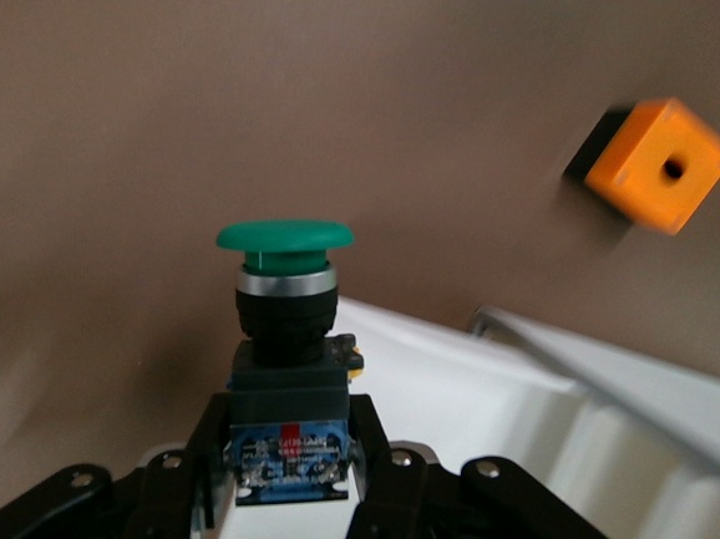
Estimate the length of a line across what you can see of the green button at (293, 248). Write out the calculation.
Physical size: about 3.0 cm
Opposite edges: (224, 248), (334, 248)
Apparent size = 334 - 224 = 110 px
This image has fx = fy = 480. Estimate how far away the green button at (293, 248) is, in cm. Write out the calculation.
Depth = focal length * physical size / apparent size = 480 * 3.0 / 110 = 13.1 cm
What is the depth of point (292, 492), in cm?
13.2
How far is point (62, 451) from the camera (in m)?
0.41
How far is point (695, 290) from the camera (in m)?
0.47
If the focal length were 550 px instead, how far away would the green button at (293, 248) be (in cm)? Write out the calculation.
Depth = focal length * physical size / apparent size = 550 * 3.0 / 110 = 15.0 cm
